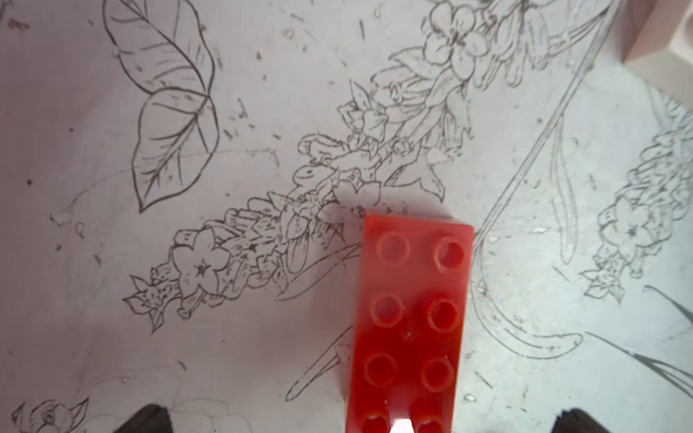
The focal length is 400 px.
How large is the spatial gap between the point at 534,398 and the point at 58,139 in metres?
0.181

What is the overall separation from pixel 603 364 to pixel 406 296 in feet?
0.270

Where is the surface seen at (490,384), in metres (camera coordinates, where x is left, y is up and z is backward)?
(-0.052, -0.056, -0.140)

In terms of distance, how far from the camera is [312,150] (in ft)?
0.436

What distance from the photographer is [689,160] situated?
0.436ft

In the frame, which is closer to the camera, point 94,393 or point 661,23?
point 661,23

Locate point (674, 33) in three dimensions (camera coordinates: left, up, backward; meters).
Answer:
(-0.097, 0.051, -0.111)

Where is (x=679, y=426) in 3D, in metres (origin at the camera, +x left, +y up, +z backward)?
(-0.123, -0.072, -0.142)

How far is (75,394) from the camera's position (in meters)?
0.141

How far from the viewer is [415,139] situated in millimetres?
133

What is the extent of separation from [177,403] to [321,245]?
7.1 centimetres

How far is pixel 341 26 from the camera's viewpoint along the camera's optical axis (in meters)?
0.129

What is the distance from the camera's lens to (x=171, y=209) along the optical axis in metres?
0.135

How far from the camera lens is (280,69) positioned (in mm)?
131

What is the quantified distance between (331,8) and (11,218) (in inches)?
4.81

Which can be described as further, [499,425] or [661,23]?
[499,425]

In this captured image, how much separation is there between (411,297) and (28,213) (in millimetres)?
126

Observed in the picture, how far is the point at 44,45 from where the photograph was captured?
0.130m

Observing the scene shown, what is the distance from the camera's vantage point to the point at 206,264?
13.7cm
